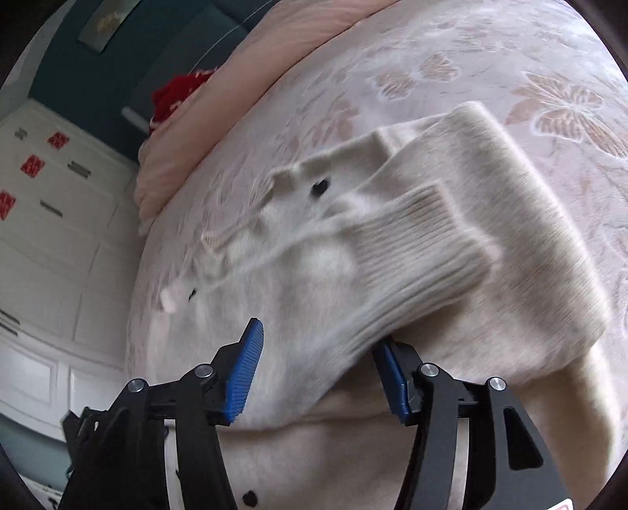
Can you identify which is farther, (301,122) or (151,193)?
(151,193)

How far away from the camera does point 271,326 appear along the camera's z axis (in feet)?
0.579

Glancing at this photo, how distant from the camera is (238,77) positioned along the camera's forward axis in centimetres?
53.1

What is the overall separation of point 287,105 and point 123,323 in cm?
132.0

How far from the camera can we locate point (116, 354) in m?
0.874

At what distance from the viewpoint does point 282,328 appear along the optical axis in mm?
167

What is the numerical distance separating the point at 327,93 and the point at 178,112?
29.58 inches

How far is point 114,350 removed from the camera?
2.860ft

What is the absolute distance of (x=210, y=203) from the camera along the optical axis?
1.357 feet

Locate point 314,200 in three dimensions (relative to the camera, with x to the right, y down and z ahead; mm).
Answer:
(-1, -55, 205)

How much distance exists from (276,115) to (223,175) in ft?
0.519

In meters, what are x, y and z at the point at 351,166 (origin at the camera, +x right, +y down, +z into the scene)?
(0.031, -0.082, 0.193)

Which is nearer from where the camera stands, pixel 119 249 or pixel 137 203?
pixel 137 203

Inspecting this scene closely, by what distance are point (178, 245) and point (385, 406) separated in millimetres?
483

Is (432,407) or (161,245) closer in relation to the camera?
(432,407)

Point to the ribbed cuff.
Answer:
(416, 259)

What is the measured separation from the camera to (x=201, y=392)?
0.064 m

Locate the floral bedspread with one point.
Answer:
[491, 59]

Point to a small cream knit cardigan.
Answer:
(451, 220)

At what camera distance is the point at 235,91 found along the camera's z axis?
55.1 cm
